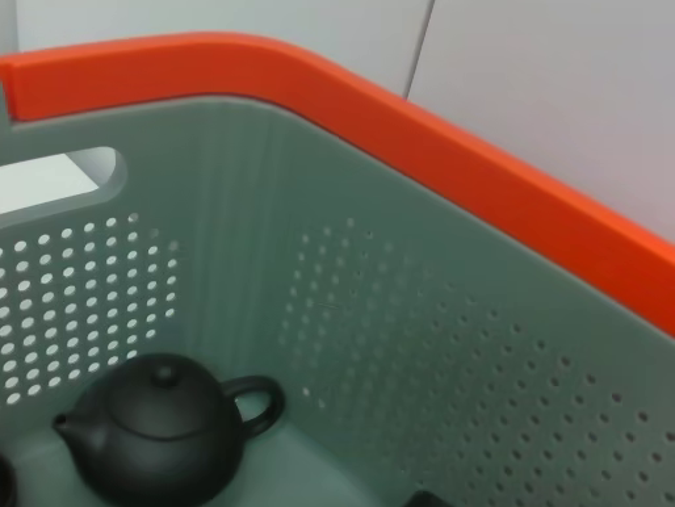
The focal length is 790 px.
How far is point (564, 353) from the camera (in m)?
0.287
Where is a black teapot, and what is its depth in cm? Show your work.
Position in the image: (156, 432)
Edges: (118, 367), (228, 481)
Size in pixels = sqrt((228 - 118)^2 + (481 - 367)^2) = 158 px
Actual size: about 7.3 cm
Distance = focal length * actual size / size in pixels = 790 * 7.3 / 158 = 36.5 cm
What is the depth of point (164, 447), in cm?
34.3
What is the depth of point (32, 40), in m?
0.654
